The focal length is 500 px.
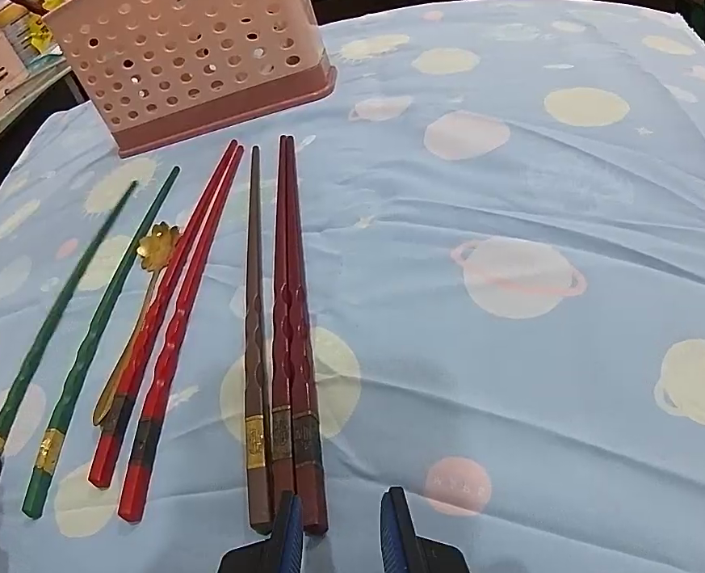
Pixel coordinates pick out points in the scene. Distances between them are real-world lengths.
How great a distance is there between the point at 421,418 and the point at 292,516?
0.202 ft

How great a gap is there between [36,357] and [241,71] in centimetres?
23.2

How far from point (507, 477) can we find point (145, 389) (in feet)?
0.475

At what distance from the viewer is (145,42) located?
1.004 ft

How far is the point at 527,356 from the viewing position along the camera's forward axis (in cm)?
15.9

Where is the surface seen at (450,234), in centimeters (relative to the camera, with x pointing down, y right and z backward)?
(-2.2, 4.1, -20.8)

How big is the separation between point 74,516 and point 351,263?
0.151m

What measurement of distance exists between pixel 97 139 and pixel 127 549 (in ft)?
1.381

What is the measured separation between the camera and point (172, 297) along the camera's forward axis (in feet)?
0.745

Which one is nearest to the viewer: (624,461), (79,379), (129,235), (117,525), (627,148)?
(624,461)

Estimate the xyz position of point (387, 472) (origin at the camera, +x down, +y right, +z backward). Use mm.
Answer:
(55, 11, -142)

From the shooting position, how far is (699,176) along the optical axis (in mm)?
203

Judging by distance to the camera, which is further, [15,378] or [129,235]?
[129,235]

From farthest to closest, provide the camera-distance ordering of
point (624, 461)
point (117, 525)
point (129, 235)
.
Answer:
point (129, 235)
point (117, 525)
point (624, 461)

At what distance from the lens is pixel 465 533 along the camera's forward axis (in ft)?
0.404

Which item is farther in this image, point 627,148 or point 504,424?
point 627,148

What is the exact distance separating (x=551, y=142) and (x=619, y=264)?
0.093 m

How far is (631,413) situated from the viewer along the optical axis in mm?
135

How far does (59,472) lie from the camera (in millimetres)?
171

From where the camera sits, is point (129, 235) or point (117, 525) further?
point (129, 235)

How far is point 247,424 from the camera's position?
163 millimetres

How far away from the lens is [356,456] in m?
0.148

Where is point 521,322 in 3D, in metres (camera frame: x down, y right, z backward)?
(0.011, 0.059, -0.168)
